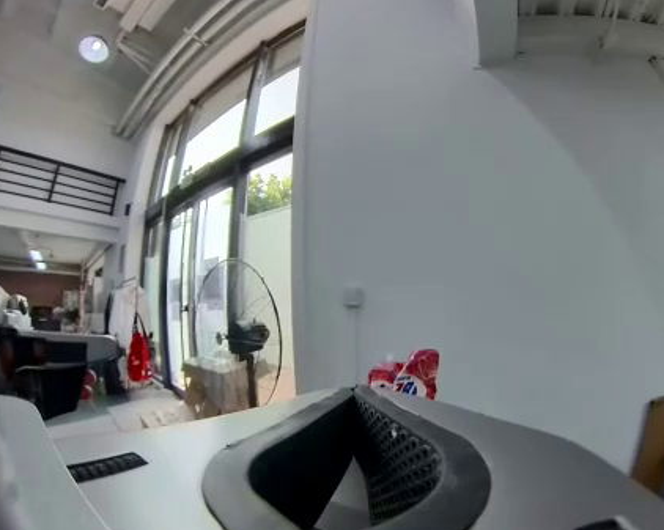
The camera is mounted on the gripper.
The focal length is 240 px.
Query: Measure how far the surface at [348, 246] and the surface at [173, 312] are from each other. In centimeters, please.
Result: about 267.1 cm
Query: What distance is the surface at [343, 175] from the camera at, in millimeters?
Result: about 1228 mm
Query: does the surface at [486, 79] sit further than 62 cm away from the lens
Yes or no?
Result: yes
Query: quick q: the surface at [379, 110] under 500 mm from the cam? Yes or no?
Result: no
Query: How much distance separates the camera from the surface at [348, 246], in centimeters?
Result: about 116.7 cm
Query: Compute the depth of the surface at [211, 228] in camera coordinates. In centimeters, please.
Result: about 241.7 cm
